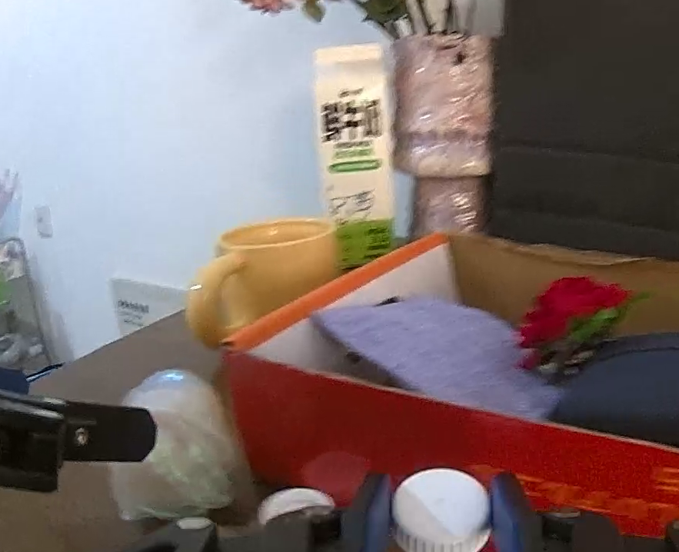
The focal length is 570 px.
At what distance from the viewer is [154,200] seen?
1.115m

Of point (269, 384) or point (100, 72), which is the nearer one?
point (269, 384)

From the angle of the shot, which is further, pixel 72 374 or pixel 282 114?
pixel 282 114

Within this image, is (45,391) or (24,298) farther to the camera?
(24,298)

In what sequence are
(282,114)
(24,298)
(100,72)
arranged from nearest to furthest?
(282,114) → (100,72) → (24,298)

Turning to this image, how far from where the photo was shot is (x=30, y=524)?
0.243 metres

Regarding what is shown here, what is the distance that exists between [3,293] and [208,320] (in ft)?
4.808

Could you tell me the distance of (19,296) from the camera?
164.9cm

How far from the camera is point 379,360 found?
0.260 metres

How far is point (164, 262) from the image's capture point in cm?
114.7

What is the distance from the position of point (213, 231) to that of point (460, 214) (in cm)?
55.5

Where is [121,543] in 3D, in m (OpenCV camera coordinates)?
(-0.105, 0.116, 0.228)

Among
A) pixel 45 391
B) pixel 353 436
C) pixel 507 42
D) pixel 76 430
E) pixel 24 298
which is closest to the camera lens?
pixel 76 430

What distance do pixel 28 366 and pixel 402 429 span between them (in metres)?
1.793

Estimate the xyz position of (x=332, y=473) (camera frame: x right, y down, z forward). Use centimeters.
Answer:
(-0.4, 8.2, 22.9)

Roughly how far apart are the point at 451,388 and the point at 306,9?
1.524 ft

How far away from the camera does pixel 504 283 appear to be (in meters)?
0.405

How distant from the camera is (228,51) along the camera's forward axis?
0.891 m

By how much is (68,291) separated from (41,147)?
0.410 metres

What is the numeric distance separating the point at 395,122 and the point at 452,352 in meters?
0.372

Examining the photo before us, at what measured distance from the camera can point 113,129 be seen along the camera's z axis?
1.157 meters

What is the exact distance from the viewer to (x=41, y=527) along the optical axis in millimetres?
241

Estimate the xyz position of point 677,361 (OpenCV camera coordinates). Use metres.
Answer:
(0.141, 0.033, 0.208)
